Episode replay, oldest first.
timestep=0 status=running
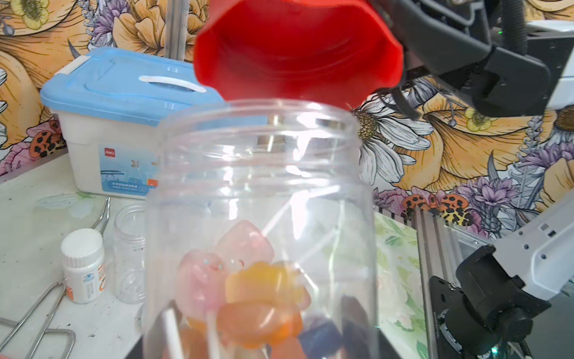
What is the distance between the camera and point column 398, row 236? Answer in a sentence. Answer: Along the camera's viewing axis, point column 398, row 236 is 64.6 centimetres out.
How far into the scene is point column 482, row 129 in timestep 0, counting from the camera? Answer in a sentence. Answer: Seen from the camera, point column 482, row 129 in timestep 0 lies at a depth of 63.7 centimetres.
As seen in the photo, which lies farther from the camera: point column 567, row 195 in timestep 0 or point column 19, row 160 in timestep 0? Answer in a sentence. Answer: Of the pair point column 567, row 195 in timestep 0 and point column 19, row 160 in timestep 0, the one farther out is point column 19, row 160 in timestep 0.
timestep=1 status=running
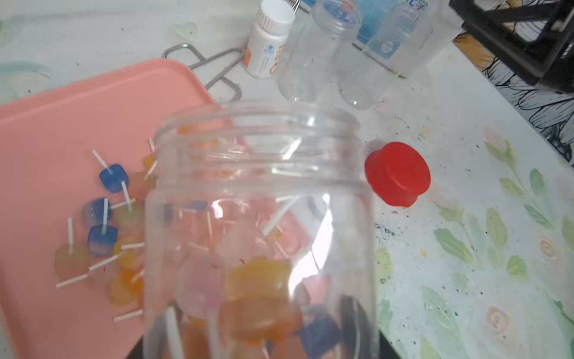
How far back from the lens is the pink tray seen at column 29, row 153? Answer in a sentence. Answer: The pink tray seen at column 29, row 153 is at a depth of 23.3 centimetres.
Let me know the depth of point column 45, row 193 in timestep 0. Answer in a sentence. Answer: Point column 45, row 193 in timestep 0 is at a depth of 46.1 centimetres.
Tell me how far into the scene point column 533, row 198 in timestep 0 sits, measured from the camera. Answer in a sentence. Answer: The camera's distance to point column 533, row 198 in timestep 0 comes out to 66.9 centimetres.
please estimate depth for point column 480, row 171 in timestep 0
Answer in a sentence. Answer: Point column 480, row 171 in timestep 0 is at a depth of 67.6 centimetres.
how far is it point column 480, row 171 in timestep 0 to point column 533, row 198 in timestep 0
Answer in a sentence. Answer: From point column 480, row 171 in timestep 0 to point column 533, row 198 in timestep 0 it is 11.3 centimetres.
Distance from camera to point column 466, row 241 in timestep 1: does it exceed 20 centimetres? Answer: yes
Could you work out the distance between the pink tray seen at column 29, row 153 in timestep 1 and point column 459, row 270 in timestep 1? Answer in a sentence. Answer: As the crow flies, the pink tray seen at column 29, row 153 in timestep 1 to point column 459, row 270 in timestep 1 is 44.4 centimetres.
